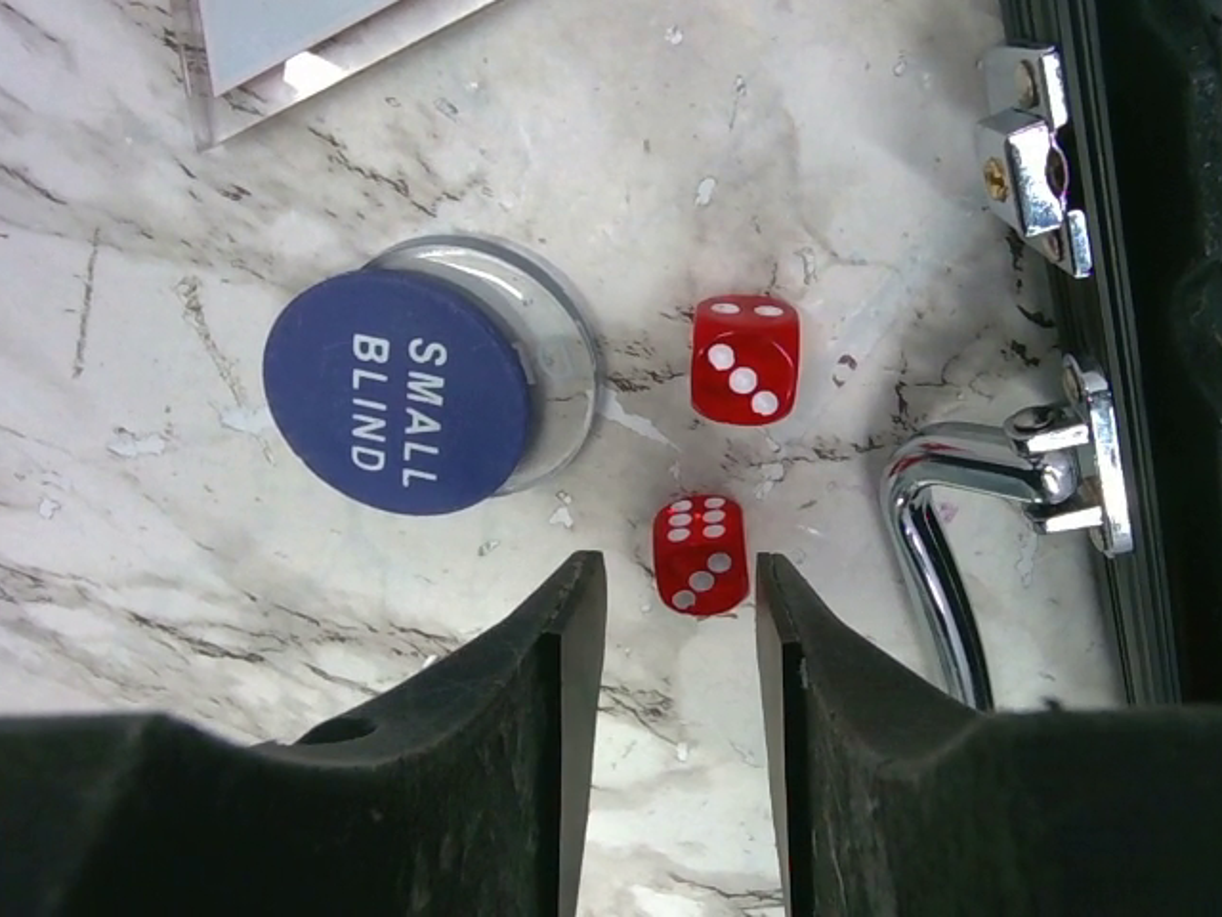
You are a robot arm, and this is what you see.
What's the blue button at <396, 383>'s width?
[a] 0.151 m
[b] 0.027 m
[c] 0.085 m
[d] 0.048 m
[d]
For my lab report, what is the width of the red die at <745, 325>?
0.017 m.
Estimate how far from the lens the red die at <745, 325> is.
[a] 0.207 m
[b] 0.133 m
[b]
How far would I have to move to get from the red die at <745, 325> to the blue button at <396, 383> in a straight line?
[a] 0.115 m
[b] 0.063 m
[b]
